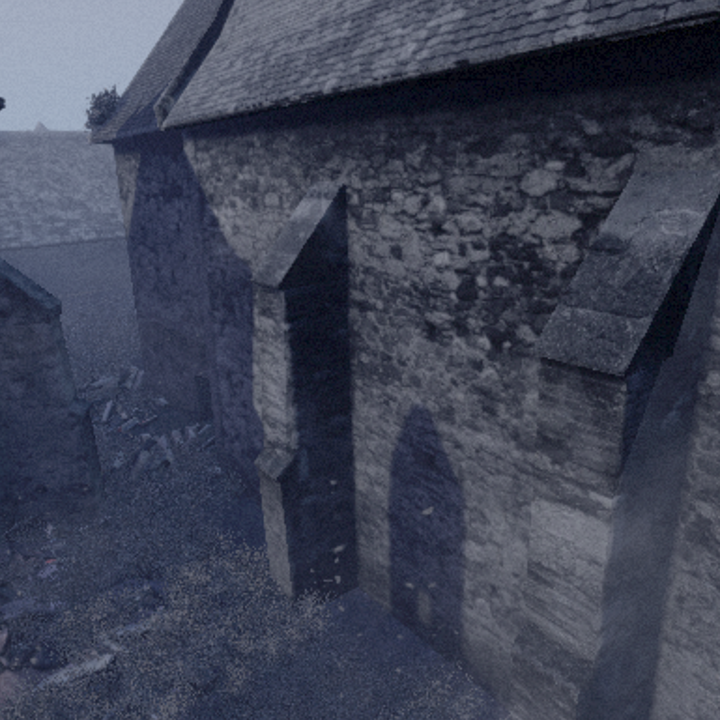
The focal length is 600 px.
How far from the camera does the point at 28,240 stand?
31.4m

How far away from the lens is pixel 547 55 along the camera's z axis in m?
4.47

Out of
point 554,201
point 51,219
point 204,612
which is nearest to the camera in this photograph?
point 554,201

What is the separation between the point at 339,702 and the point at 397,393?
11.6ft

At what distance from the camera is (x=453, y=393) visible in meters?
6.63

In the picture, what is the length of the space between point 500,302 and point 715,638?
3.29 m

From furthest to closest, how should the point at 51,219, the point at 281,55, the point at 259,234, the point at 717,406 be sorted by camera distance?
the point at 51,219
the point at 259,234
the point at 281,55
the point at 717,406

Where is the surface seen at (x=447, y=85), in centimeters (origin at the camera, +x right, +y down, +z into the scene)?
(85, -268, 575)

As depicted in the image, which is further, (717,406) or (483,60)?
(483,60)

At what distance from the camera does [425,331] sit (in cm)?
677

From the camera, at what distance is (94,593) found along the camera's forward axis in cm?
871

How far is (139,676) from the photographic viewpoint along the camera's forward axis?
7174 mm

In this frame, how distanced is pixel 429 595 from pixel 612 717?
3001 millimetres

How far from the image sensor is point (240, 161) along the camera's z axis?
362 inches

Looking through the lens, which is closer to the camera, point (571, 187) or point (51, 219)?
point (571, 187)

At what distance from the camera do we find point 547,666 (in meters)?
4.75

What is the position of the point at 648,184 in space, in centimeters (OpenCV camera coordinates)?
(212, -130, 443)

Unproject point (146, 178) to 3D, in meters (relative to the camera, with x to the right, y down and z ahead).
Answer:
(-5.10, -4.36, 14.08)

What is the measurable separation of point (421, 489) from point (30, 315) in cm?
678

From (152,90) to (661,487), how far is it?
13351 millimetres

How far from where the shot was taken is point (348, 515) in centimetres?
873

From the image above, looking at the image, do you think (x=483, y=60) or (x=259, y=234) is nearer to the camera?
(x=483, y=60)

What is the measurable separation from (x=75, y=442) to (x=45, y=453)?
1.72 ft
